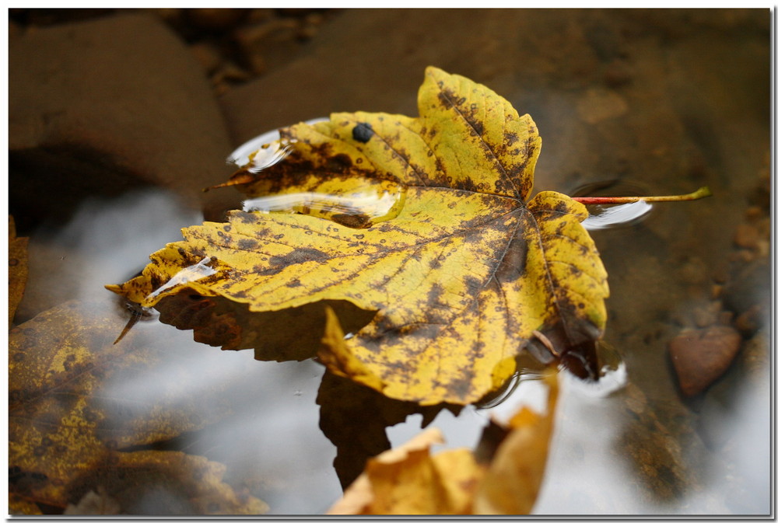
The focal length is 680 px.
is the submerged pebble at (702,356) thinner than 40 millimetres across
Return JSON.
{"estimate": true}

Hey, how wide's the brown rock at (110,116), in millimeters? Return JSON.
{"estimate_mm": 64}

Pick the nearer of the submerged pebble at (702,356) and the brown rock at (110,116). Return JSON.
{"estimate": "submerged pebble"}

